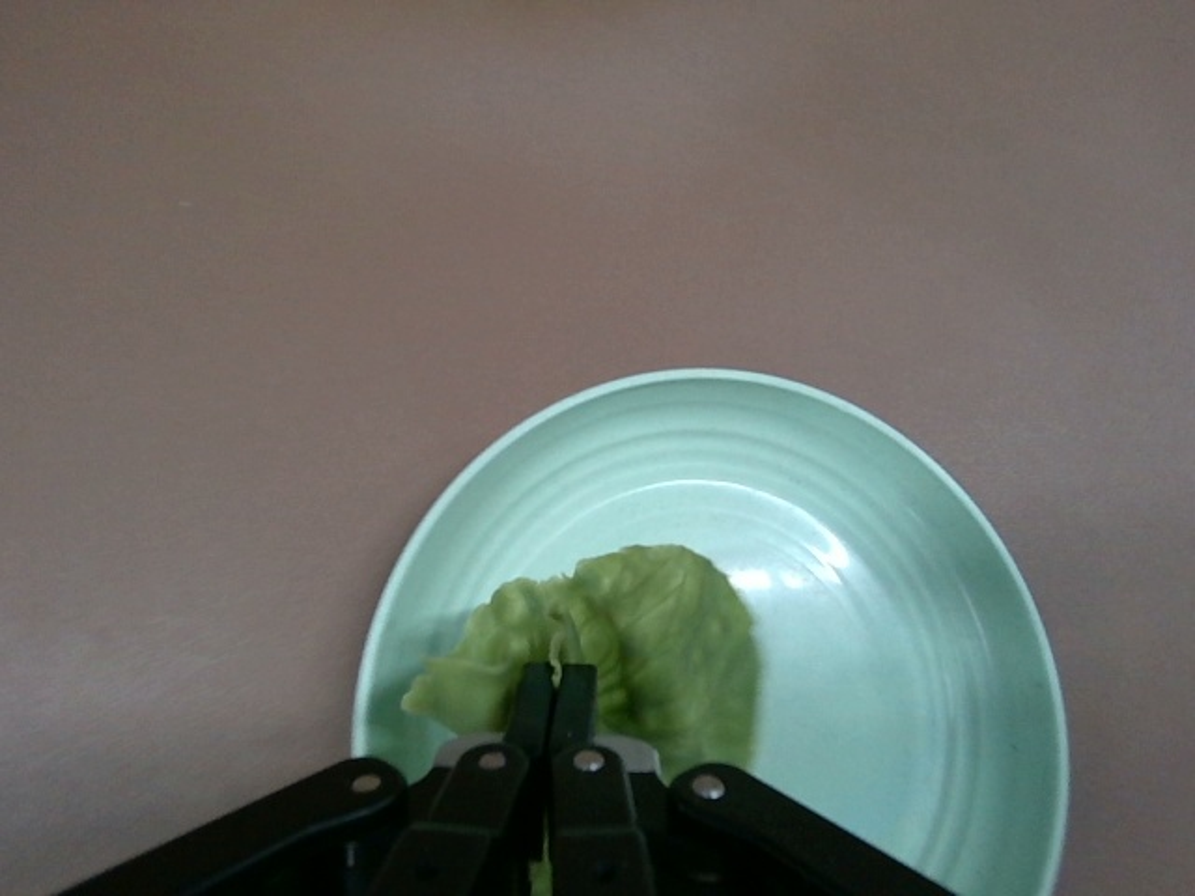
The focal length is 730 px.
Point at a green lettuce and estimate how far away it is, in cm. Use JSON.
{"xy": [648, 615], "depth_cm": 17.1}
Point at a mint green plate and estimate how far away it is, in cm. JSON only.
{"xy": [910, 723], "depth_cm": 22.1}
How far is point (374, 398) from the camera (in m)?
0.232
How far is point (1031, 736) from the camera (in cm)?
20.9
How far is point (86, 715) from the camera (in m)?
0.198
